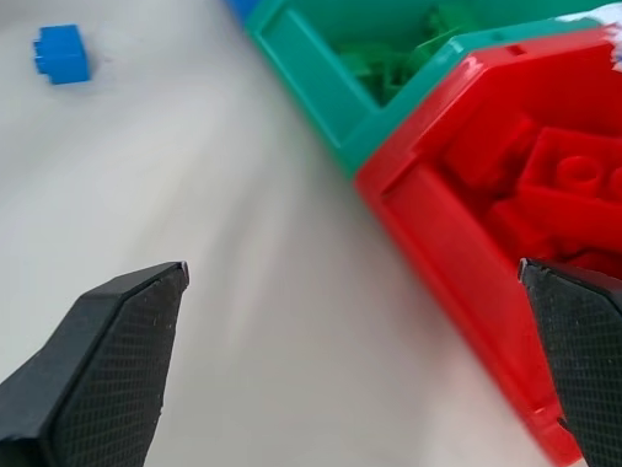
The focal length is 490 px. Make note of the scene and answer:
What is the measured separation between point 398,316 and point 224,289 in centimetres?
7.1

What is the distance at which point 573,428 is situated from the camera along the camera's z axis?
0.079 metres

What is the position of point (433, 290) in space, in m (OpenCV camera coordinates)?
(0.046, 0.021, 0.179)

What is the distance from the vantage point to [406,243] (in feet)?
0.609

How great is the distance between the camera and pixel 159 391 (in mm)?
86

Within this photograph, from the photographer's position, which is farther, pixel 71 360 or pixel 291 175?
pixel 291 175

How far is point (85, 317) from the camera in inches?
2.79

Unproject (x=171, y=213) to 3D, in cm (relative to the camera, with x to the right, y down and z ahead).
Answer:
(-6.3, -0.9, 22.4)

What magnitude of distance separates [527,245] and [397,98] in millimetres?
75

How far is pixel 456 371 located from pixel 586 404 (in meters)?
0.106

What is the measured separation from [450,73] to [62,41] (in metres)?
0.205

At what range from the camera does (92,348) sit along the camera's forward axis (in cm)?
6.5

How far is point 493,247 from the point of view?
167 mm

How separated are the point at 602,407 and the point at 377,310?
12.4cm

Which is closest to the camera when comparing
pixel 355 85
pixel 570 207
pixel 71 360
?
pixel 71 360

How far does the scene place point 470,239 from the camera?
0.172 m

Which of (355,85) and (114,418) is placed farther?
(355,85)

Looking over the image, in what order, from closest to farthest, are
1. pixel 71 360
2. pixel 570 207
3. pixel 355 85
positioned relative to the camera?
pixel 71 360 < pixel 570 207 < pixel 355 85

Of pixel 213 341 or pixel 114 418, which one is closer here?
pixel 114 418

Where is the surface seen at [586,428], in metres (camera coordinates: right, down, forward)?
(0.044, 0.031, 0.075)

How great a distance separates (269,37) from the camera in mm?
246

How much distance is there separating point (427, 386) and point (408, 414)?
0.013 meters

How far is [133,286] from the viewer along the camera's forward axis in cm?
7.9
